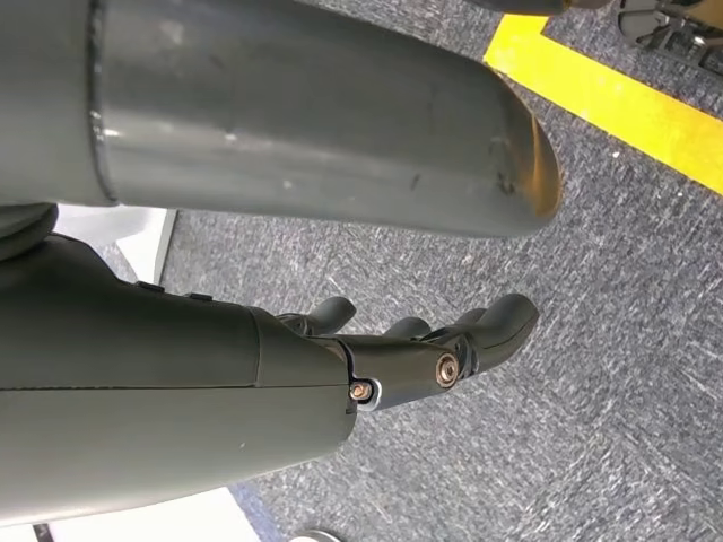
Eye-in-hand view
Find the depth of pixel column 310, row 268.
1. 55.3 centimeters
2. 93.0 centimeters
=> 2.
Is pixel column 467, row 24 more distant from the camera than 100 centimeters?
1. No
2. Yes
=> 1.
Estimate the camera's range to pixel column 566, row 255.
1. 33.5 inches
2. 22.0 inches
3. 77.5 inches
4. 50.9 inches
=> 2.
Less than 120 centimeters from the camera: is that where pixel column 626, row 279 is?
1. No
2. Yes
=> 2.
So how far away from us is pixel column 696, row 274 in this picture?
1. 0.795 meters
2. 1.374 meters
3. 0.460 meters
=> 3.
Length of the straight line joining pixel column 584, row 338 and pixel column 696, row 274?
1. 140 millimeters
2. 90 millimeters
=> 1.
